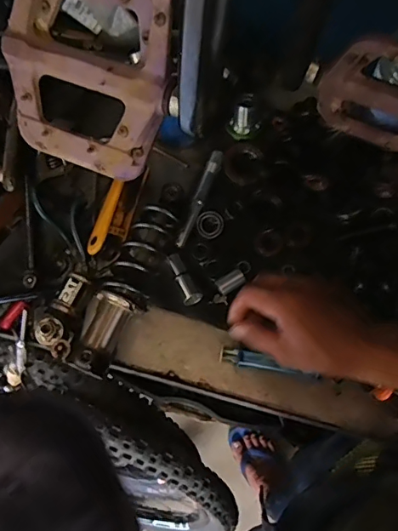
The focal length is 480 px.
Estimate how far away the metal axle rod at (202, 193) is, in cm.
57.6
